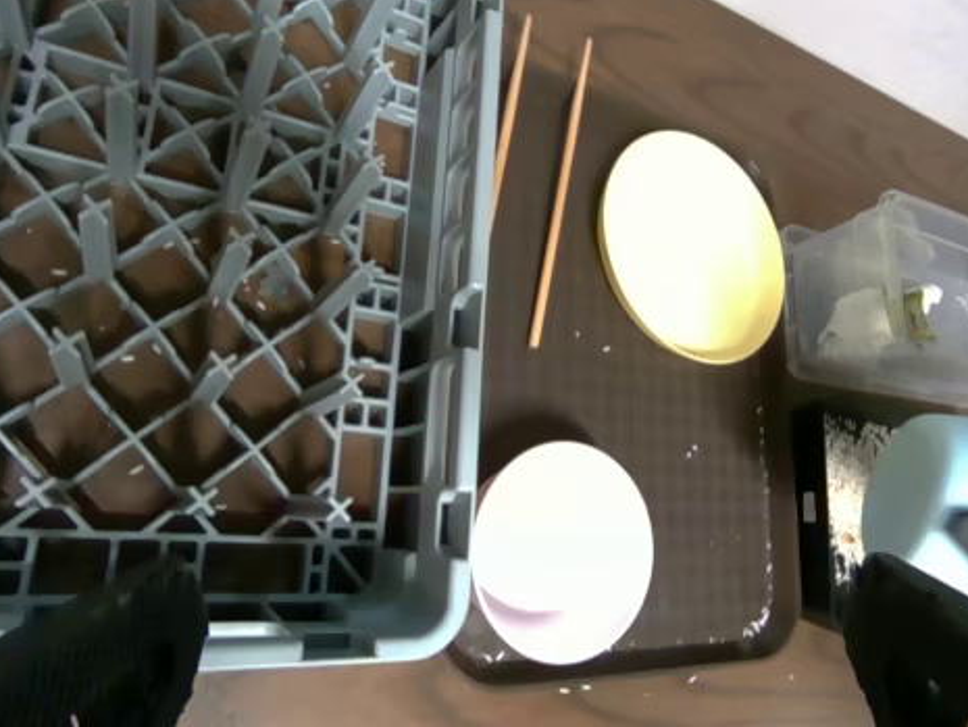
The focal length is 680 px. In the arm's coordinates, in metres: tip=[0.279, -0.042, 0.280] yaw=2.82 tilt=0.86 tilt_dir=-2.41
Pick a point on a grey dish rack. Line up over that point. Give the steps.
Grey dish rack: pixel (169, 161)
Going straight down, the gripper lands at: (226, 546)
Offset right in the image ≈ -0.050 m
Offset up in the image ≈ 0.191 m
Image right, in the arm's axes = (cos(yaw), sin(yaw)) = (cos(2.82), sin(2.82)) = (-0.949, 0.316)
Image up, in the arm's axes = (-sin(yaw), cos(yaw)) = (-0.316, -0.949)
Move = offset right × image right + offset up × image up = -0.050 × (-0.949, 0.316) + 0.191 × (-0.316, -0.949) = (-0.013, -0.197) m
Target = tip + move = (0.279, -0.042) + (-0.013, -0.197) = (0.266, -0.239) m
Length of the move = √((-0.013)² + (-0.197)²) = 0.197 m
Lined up already (within 0.02 m)? 0.197 ≥ 0.02, so no
